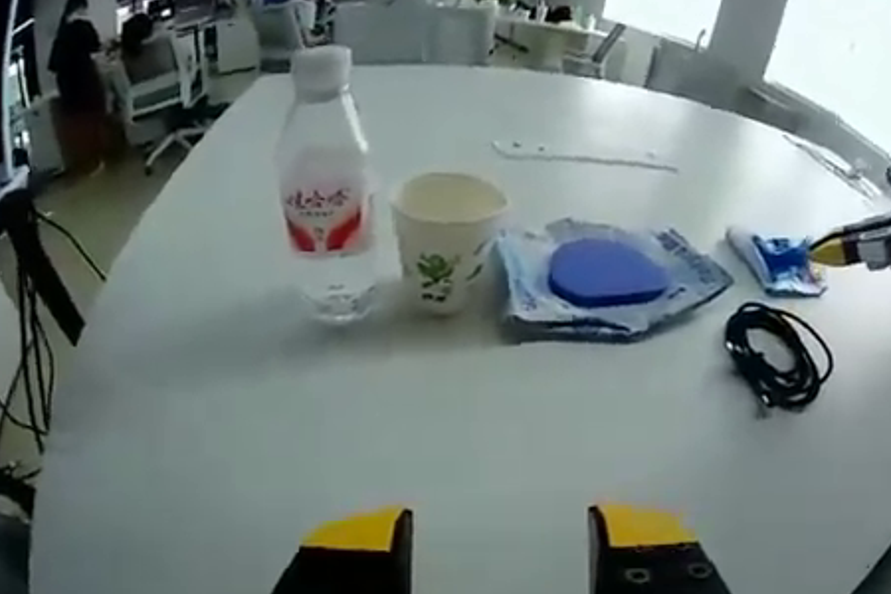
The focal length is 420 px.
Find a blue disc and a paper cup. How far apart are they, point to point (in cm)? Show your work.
Blue disc: at (596, 272), depth ~ 33.5 cm
Paper cup: at (446, 266), depth ~ 26.1 cm
Offset across the image ~ 11.3 cm
Depth offset = 33.5 - 26.1 = 7.4 cm
Distance = sqrt(offset across the image**2 + depth offset**2) = sqrt(11.3**2 + 7.4**2) = 13.5 cm
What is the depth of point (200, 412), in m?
0.205
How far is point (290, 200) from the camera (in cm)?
20.1
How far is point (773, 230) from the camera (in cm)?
50.9
